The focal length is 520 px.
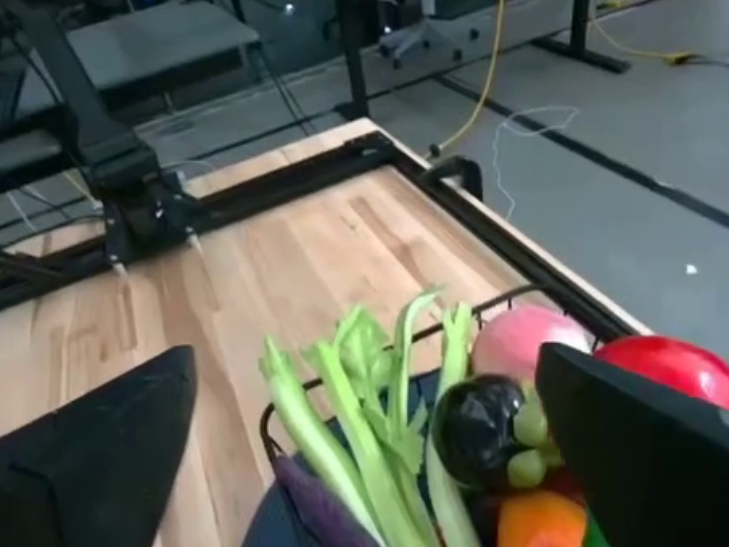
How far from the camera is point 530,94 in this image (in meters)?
2.870

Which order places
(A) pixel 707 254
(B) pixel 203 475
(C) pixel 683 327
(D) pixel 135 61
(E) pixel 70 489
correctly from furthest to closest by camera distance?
1. (A) pixel 707 254
2. (C) pixel 683 327
3. (D) pixel 135 61
4. (B) pixel 203 475
5. (E) pixel 70 489

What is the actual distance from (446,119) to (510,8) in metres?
1.781

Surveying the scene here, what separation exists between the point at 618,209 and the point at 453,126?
3.340ft

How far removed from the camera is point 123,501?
0.072 meters

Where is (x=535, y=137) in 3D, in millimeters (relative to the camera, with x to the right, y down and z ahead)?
(791, -634, 2496)

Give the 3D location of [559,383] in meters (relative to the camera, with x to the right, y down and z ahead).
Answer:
(0.036, 0.021, 0.100)

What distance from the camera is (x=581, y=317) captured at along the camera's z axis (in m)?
0.496

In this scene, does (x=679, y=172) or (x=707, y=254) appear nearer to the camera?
(x=707, y=254)

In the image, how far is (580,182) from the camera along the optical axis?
216.2 cm

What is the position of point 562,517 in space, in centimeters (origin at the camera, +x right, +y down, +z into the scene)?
(9.5, 11.8, 25.8)

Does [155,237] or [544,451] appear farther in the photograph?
[155,237]

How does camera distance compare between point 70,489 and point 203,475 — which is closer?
point 70,489

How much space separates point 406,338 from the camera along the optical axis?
335mm

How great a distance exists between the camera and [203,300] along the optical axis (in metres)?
0.606

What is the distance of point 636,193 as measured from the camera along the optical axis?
2.048 meters

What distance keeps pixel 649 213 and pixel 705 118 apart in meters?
0.797

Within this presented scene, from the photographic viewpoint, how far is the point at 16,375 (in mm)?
554

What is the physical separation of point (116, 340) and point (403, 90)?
2.910 meters

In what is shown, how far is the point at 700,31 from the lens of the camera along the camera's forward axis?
3.103m

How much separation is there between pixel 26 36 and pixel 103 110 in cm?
11.4

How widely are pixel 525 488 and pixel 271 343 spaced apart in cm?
16.5

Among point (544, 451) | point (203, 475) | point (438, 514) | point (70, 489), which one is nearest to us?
point (70, 489)
